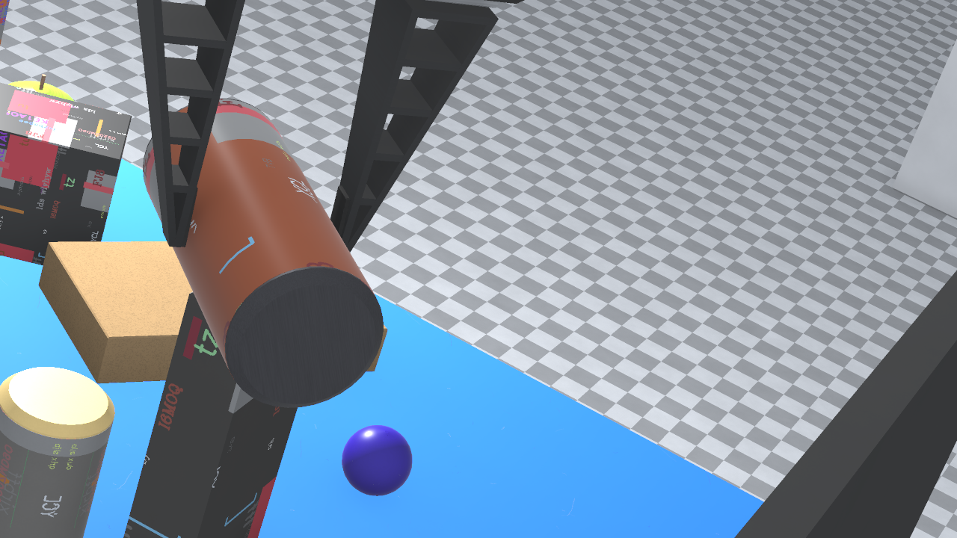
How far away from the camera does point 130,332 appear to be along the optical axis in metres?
1.228

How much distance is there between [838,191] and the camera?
358.9 cm

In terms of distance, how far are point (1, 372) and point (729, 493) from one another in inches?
17.61

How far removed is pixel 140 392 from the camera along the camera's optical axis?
4.060 feet

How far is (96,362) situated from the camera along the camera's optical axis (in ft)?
4.037

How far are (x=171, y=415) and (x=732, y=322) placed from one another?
2089 mm

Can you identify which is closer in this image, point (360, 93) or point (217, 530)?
point (360, 93)

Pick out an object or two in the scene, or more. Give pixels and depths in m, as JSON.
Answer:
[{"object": "ball", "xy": [377, 460], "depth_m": 1.192}]

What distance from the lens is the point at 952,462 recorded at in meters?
2.891

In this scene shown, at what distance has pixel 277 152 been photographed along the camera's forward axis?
760 mm

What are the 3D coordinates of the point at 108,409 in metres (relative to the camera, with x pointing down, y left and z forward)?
(0.063, 0.168, 0.975)

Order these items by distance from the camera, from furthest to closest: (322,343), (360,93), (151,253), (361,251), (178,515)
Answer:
(361,251) → (151,253) → (178,515) → (360,93) → (322,343)

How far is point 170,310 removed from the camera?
1.262m

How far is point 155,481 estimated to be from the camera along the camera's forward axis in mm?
1050

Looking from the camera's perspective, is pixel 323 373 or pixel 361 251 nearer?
pixel 323 373

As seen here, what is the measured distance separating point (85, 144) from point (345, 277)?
64.2 cm

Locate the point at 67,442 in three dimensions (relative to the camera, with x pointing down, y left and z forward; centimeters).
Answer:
(7.7, 18.2, 95.5)

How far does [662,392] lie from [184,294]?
160.3cm
